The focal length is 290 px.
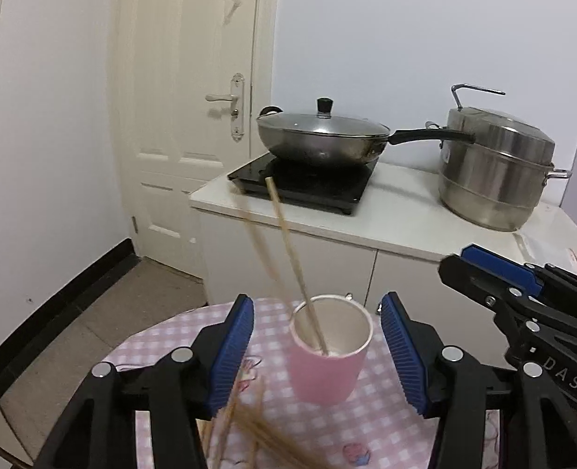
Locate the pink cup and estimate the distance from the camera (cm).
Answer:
(330,359), 23.2 cm

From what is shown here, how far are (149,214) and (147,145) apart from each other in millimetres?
401

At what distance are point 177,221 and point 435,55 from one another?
1328mm

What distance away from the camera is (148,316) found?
126.6cm

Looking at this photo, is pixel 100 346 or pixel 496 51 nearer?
pixel 496 51

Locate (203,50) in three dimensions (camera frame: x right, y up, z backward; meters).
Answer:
(-0.346, 0.696, -0.912)

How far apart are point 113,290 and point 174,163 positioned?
0.816m

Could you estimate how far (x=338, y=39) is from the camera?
2.416 feet

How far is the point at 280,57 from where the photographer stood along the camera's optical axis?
833mm

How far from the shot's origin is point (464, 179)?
51.8 centimetres

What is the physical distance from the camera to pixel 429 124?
62.5 centimetres

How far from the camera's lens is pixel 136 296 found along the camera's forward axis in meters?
1.387

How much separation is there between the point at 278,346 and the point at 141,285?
136.7cm

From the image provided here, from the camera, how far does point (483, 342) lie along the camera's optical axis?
18.47 inches

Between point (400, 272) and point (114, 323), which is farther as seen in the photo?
point (114, 323)

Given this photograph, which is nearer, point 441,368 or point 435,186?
point 441,368

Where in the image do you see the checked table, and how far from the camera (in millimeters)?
(413, 452), 223 millimeters

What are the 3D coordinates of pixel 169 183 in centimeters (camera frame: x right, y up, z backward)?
(-57.8, 24.2, -129.8)

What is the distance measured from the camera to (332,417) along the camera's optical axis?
0.274m
